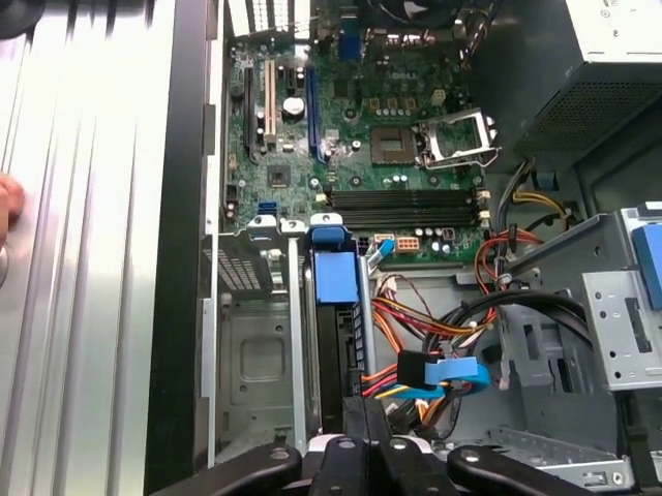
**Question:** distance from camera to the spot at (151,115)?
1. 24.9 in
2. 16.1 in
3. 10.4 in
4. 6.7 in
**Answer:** 2.

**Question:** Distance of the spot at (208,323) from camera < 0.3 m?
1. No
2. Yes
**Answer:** 2.

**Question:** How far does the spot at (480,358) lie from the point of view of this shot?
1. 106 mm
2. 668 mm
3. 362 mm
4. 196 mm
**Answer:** 3.

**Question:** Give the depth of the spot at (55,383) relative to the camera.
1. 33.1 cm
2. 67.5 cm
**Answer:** 1.

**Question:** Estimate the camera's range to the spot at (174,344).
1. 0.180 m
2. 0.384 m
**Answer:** 1.

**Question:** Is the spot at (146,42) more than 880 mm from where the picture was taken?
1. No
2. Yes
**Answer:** 1.

